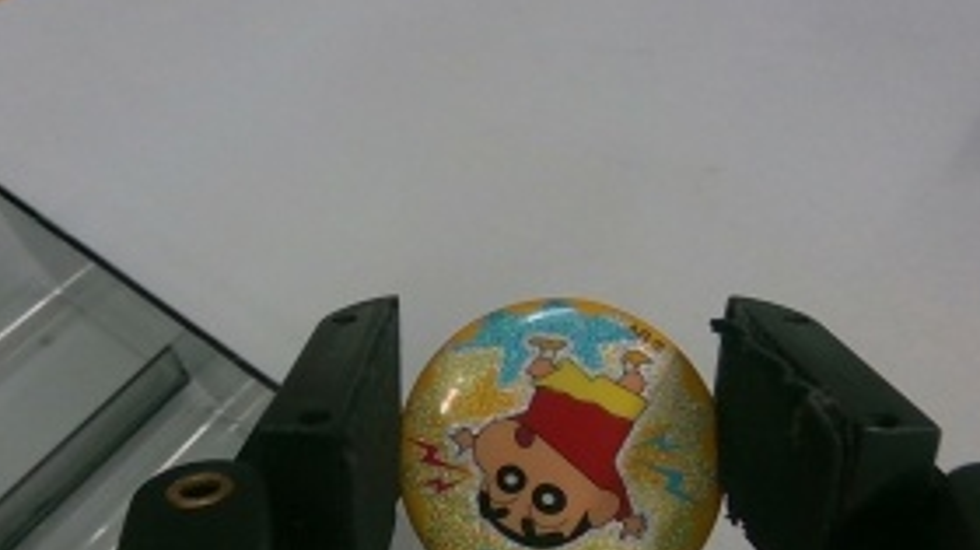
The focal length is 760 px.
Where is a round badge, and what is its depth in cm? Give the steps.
Position in the image: (558, 422)
Edge pixels: (404, 462), (712, 462)
Span in pixels = 712 − 404 = 308 px
Physical span ≈ 3.6 cm
Distance from the camera = focal length × physical span / span in pixels = 760 × 3.6 / 308 = 8.9 cm
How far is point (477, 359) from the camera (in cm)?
9.4
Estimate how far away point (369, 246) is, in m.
0.225
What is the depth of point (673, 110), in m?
0.261
